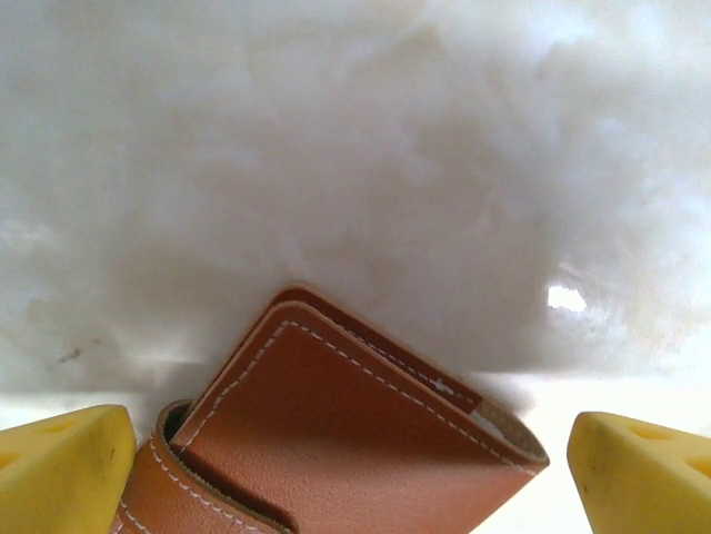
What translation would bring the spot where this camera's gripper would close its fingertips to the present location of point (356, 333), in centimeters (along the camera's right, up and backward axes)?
(0.1, 2.0, -0.4)

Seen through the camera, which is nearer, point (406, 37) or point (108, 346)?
point (406, 37)

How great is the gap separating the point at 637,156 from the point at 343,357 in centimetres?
7.2

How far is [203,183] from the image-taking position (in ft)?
0.28

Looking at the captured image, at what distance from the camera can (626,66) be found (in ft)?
0.27

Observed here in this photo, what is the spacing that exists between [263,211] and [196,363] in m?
0.04

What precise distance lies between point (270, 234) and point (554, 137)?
0.198ft

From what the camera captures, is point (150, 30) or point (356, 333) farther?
point (356, 333)

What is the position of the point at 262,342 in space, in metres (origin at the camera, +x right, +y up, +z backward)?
(-0.016, -0.014, -0.084)

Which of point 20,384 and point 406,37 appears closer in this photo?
point 406,37

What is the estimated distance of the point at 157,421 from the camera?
9.5 cm

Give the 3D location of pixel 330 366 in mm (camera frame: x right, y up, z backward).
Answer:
(-3, -18, -84)

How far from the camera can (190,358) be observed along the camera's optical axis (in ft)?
0.34

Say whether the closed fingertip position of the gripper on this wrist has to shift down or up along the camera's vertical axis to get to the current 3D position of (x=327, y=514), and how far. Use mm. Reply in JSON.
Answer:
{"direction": "down", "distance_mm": 18}

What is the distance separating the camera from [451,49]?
79 mm

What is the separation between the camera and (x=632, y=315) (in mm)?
104

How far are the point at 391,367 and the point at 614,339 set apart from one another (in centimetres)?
6.1

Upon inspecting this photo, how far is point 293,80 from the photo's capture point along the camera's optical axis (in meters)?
0.08

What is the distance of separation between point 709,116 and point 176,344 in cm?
12.2

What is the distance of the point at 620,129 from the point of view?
0.09 m

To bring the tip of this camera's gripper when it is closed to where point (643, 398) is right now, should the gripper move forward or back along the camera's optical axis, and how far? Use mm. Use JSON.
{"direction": "forward", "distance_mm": 20}

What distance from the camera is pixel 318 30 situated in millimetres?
77

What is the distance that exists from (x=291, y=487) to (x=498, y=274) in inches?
2.52

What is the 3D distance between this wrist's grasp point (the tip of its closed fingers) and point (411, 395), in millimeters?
18

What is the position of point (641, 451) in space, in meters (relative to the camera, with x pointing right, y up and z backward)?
(0.049, -0.030, -0.072)
